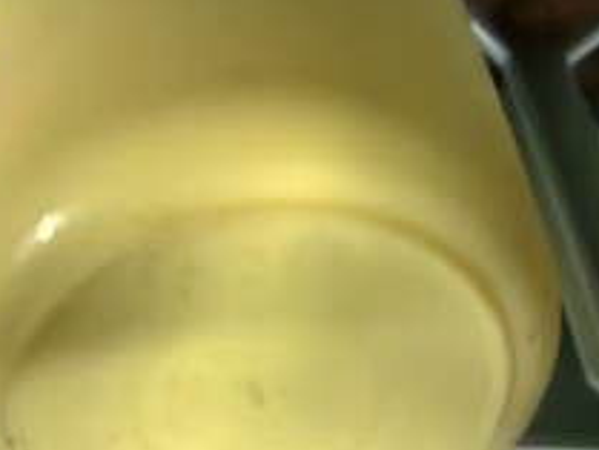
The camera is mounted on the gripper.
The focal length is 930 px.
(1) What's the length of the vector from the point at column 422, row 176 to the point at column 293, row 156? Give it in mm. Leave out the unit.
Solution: 12
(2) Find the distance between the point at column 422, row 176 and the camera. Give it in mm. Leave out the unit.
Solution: 84
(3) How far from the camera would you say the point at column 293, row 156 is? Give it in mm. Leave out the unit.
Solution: 81
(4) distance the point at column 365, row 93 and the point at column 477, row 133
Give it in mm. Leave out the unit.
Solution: 14
